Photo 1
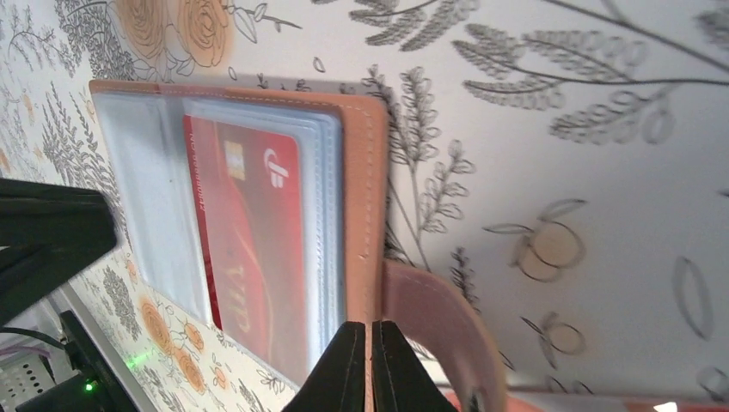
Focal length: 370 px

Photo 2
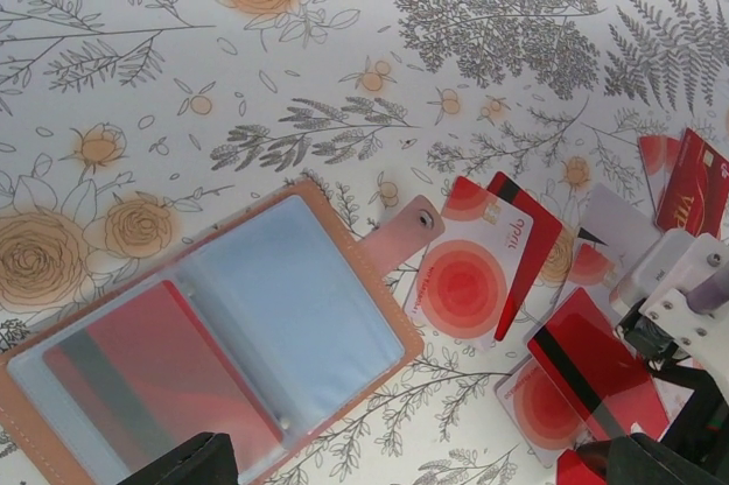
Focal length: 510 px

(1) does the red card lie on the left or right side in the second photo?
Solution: right
